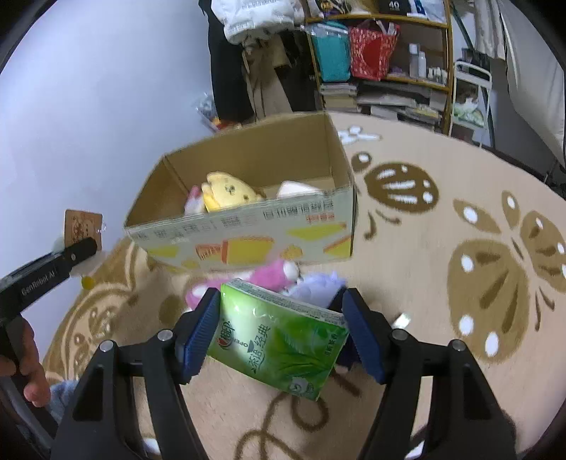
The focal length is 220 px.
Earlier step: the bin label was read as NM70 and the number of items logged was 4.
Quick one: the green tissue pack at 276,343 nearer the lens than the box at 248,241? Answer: yes
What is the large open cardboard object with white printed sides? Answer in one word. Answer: Box
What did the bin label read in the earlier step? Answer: NM70
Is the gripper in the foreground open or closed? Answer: The gripper is partly open, with its jaws around an item.
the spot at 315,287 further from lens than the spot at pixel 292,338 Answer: yes
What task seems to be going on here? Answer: Tidying items into a box
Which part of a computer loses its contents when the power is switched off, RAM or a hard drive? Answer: RAM
